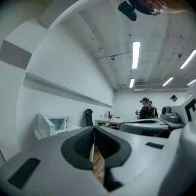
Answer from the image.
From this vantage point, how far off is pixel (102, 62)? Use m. about 2.12 m
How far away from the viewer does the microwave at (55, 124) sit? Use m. about 0.62 m
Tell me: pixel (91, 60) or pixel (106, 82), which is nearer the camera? pixel (91, 60)
